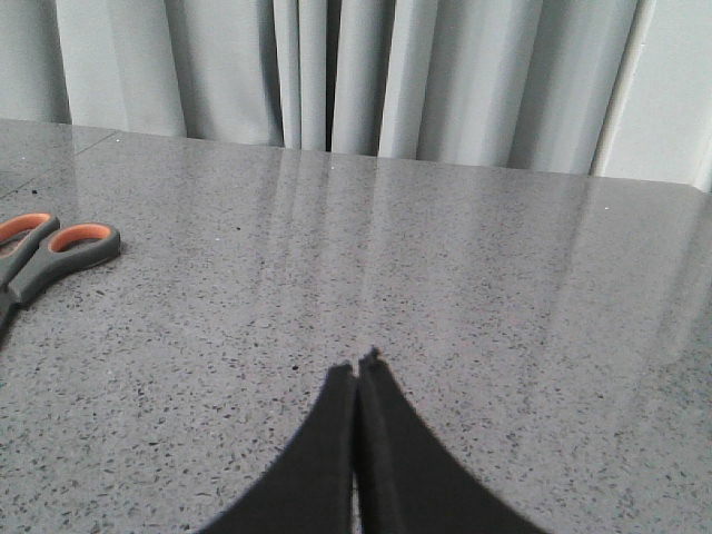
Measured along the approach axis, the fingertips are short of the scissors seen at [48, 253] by 20.2 cm.
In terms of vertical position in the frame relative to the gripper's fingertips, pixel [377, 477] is further down.
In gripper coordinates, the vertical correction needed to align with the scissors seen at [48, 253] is 3.9 cm down.
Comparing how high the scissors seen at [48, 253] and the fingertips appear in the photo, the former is higher.
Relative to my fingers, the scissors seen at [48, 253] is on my left.
